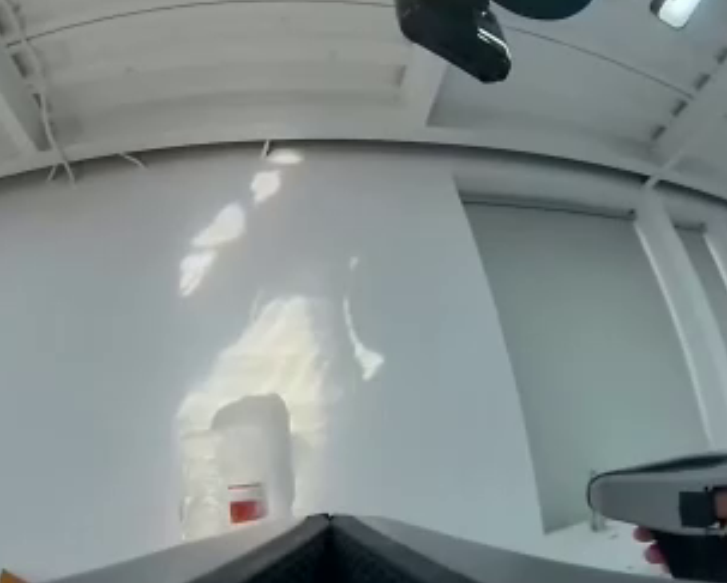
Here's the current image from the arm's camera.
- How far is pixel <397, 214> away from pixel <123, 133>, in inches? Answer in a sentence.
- distance from pixel <397, 214> to pixel <123, 133> is roughly 57.8 in
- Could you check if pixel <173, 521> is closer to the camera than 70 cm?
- no
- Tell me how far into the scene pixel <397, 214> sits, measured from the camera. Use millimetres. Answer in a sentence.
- Along the camera's viewing axis, pixel <397, 214> is 1803 mm out.
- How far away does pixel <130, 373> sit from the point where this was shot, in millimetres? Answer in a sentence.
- From the viewpoint of this photo, pixel <130, 373> is 1220 mm away.
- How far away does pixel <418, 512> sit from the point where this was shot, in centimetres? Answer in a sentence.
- The estimated depth of pixel <418, 512> from the camera is 116.9 cm.
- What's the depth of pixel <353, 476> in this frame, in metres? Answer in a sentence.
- Measured from the camera, pixel <353, 476> is 1.195 m away.
